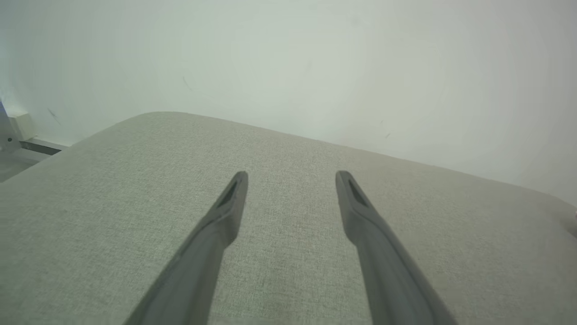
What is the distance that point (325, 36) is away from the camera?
513mm

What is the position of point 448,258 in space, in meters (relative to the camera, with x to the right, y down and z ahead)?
(0.182, 0.098, 0.236)

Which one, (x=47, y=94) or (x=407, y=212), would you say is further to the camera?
(x=47, y=94)

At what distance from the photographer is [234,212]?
3.37 inches

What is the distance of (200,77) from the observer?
0.57m

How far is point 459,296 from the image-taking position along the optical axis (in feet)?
0.66

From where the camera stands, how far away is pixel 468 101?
561mm

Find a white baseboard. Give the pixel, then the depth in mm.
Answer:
(53, 144), 697 mm

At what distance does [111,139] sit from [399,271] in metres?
0.42

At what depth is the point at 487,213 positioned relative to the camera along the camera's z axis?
0.33 meters

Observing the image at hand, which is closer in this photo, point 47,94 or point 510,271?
point 510,271

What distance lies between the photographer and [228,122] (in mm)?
459

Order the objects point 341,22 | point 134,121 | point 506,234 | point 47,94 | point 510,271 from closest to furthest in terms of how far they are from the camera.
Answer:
1. point 510,271
2. point 506,234
3. point 134,121
4. point 341,22
5. point 47,94

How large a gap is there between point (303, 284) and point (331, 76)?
1.685ft

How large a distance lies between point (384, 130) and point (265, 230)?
0.53 metres

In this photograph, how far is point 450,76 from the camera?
0.54 m

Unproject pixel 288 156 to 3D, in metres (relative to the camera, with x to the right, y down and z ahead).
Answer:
(0.002, -0.025, 0.359)

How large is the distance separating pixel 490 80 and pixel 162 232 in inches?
30.68
